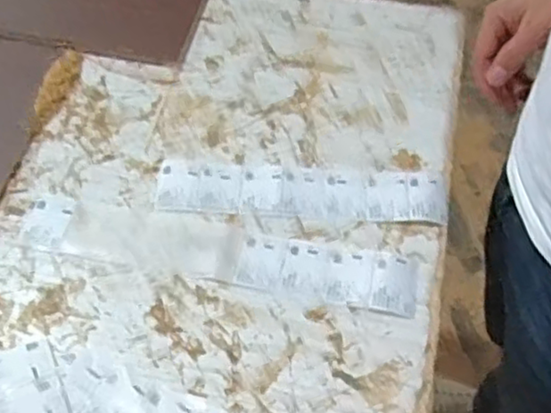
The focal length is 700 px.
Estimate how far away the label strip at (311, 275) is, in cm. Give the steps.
Endpoints: (228, 249), (418, 281)
Actual size ~ 18.0 cm
Apparent size = sqrt((418 - 228)**2 + (281 - 249)**2) = 193 px
Depth = focal length * actual size / apparent size = 700 * 18.0 / 193 = 65.3 cm
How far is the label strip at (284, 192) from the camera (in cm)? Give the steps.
Endpoints: (157, 187), (447, 201)
Actual size ~ 28.9 cm
Apparent size = sqrt((447 - 157)**2 + (201 - 187)**2) = 290 px
Depth = focal length * actual size / apparent size = 700 * 28.9 / 290 = 69.8 cm
